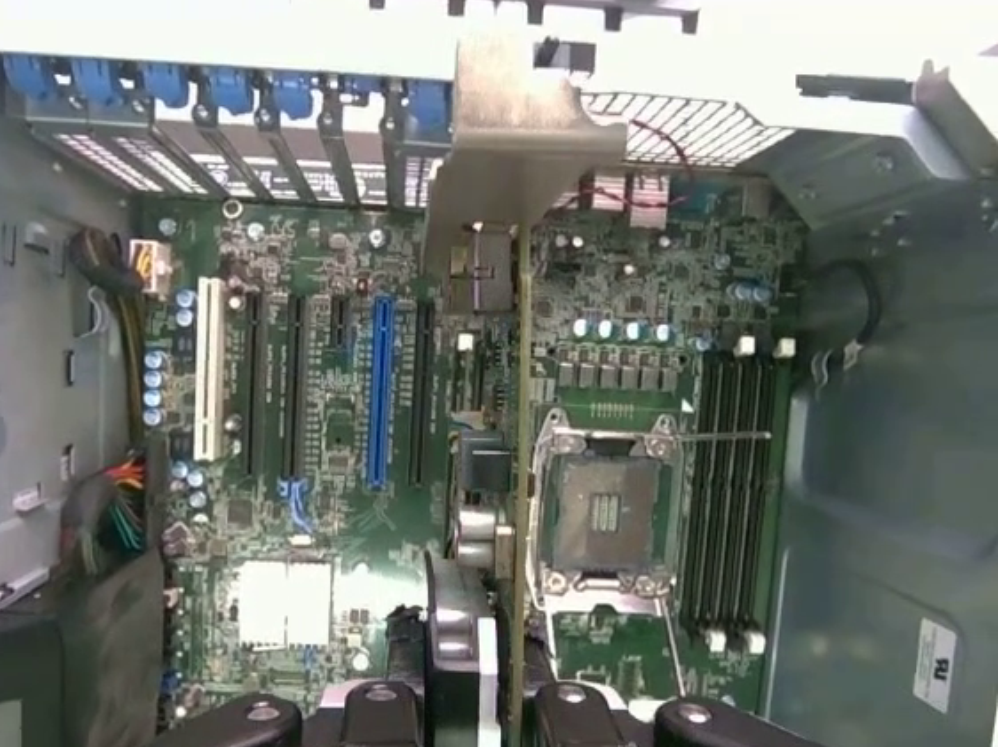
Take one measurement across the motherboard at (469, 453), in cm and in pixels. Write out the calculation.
Physical size ≈ 30.6 cm
Opposite edges: (169, 461), (781, 445)
Apparent size = sqrt((781 - 169)^2 + (461 - 445)^2) = 612 px
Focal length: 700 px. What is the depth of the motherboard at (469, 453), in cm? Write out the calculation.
Depth = focal length * physical size / apparent size = 700 * 30.6 / 612 = 35.0 cm
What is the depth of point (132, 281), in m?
0.288
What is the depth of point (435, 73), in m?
0.187
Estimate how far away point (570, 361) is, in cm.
34.5
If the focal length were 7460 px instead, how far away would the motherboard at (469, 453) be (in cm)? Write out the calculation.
Depth = focal length * physical size / apparent size = 7460 * 30.6 / 612 = 373.0 cm
